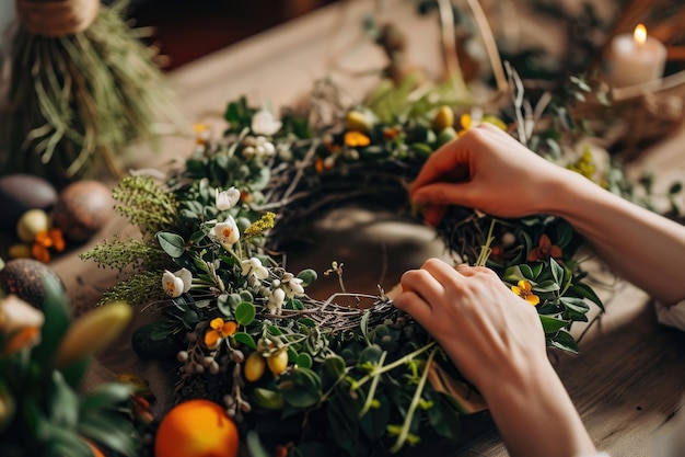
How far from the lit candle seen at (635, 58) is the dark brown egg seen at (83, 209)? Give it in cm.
Straight line: 55.6 centimeters.
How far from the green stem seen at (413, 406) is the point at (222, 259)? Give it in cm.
Straight line: 18.4 centimeters.
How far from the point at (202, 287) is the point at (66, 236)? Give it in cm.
Straight line: 22.9 centimeters.
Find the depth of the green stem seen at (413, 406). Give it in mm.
Depth: 728 millimeters.
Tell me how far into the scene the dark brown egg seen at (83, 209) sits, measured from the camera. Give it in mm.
954 millimeters.
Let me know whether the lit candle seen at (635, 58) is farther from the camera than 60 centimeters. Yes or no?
yes
